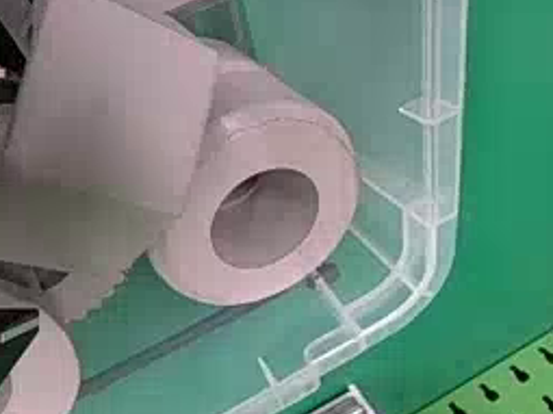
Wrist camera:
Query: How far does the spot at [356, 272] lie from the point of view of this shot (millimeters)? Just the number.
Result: 230
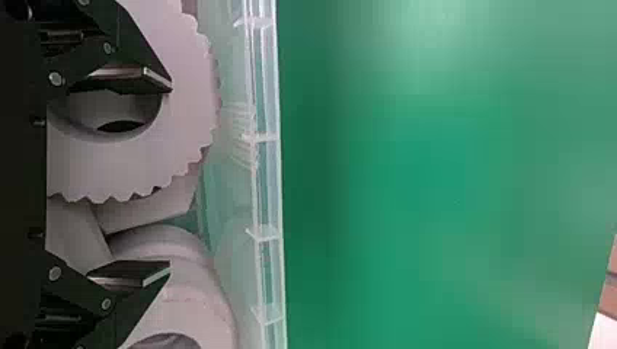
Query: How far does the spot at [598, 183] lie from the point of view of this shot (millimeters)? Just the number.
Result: 626
